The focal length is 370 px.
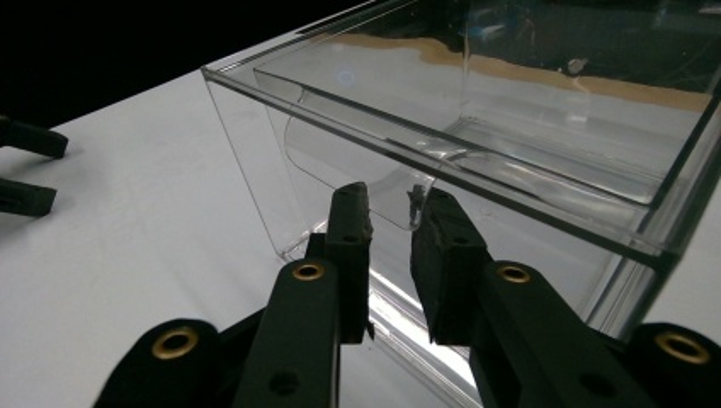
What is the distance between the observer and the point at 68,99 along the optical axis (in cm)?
55.3

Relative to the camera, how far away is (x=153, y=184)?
29.8 cm

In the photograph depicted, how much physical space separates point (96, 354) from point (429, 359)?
16.6cm

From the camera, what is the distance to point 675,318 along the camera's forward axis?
0.529 ft

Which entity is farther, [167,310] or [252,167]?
[167,310]

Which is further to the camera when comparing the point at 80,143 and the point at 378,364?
the point at 80,143

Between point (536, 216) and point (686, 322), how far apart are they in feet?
0.523

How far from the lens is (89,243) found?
9.94 inches

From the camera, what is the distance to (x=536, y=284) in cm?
6.8

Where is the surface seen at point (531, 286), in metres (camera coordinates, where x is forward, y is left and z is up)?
(0.067, -0.031, -0.015)

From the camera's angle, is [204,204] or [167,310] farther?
[204,204]

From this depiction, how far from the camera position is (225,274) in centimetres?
21.5

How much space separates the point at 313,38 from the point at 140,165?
237mm

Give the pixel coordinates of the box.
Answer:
[475,145]

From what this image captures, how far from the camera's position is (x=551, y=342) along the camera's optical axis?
54mm

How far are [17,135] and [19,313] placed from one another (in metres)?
0.200

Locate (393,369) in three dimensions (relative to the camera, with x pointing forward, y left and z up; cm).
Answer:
(16.1, -1.5, -7.3)

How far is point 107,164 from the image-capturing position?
1.098 ft
